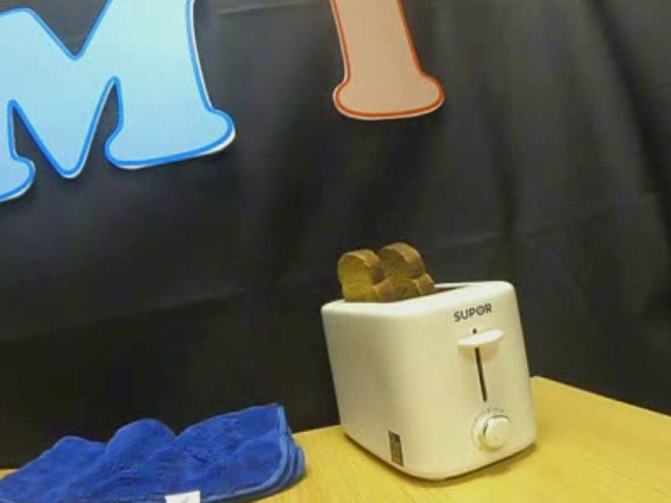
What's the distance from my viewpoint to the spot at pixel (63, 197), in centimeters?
58.4cm
